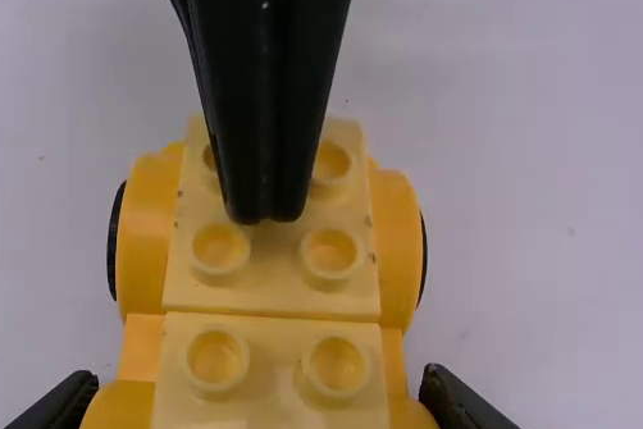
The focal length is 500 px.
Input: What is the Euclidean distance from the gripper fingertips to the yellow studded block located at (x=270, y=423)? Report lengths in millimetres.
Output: about 33 millimetres
